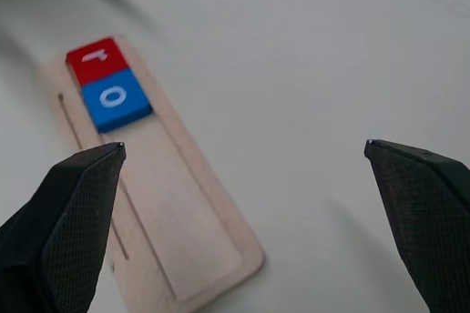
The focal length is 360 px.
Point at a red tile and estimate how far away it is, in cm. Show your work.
Pixel: (94, 61)
Edge pixels: (73, 70), (119, 51)
Span in pixels = sqrt((119 - 73)^2 + (70 - 51)^2) = 50 px
Physical span: about 3.0 cm
Depth = focal length * physical span / span in pixels = 360 * 3.0 / 50 = 21.6 cm
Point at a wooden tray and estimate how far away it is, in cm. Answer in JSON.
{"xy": [183, 245], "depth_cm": 15.8}
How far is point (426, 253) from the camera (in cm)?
7.5
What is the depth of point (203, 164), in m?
0.180
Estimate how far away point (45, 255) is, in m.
0.057
